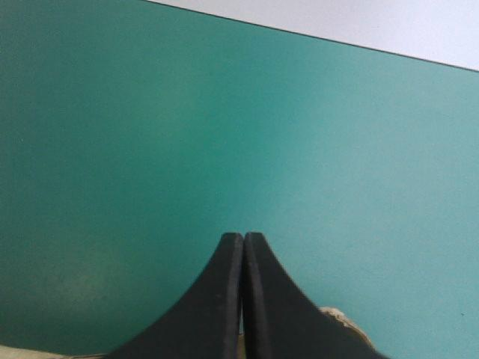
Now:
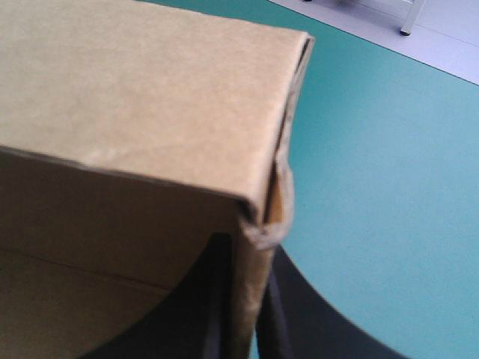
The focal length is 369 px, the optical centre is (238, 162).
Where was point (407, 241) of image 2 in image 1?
[334, 288]
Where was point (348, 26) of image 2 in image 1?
[265, 13]
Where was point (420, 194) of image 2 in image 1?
[346, 228]
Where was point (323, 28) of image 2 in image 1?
[237, 29]
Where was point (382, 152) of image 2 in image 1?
[307, 187]
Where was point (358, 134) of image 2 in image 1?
[282, 170]
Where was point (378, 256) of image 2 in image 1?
hidden
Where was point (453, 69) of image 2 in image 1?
[385, 40]
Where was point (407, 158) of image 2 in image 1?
[333, 187]
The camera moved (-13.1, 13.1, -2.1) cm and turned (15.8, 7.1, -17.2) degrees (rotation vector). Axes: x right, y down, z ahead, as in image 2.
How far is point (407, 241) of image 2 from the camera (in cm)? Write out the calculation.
Same point in image 1: (334, 288)
Lens distortion: small
With the camera's turn undone = (334, 288) rotated by (-15.8, -7.1, 17.2) degrees = (235, 432)
Shift in y = 432 - 241 = 191 px
Pixels from centre = 432 - 162 = 270 px
Depth = (focal length * move down - pixels from centre * move ahead) / shift = (369 * 13.1 - 270 * (-2.1)) / 191 = (4833.9 - (-567)) / 191 = 5400.9 / 191 = 28.3 cm
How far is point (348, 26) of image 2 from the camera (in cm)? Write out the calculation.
Same point in image 1: (265, 13)
Lens distortion: small
With the camera's turn undone = (265, 13) rotated by (-15.8, -7.1, 17.2) degrees = (245, 128)
Shift in x = 245 - 348 = -103 px
Pixels from centre = 245 - 238 = 7 px
Depth = (focal length * move right - pixels from centre * move ahead) / shift = (369 * (-13.1) - 7 * (-2.1)) / (-103) = (-4833.9 - (-14.7)) / (-103) = -4819.2 / (-103) = 46.8 cm
